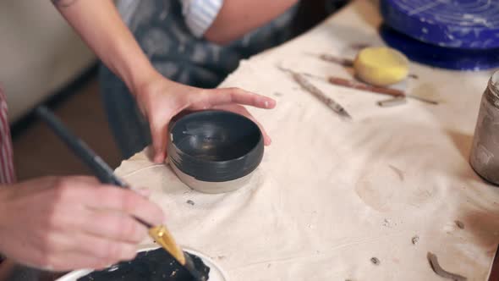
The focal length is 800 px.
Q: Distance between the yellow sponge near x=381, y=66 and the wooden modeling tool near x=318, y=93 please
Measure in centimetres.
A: 9.4 centimetres.
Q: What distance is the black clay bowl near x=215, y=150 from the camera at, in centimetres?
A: 96.1 centimetres.
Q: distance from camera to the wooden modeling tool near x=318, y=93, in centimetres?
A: 108.7 centimetres.
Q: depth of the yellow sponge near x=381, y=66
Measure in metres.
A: 1.095 metres.
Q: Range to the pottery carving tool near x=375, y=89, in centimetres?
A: 110.0 centimetres.
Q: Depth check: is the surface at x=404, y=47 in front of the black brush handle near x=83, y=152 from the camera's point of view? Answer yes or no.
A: No.
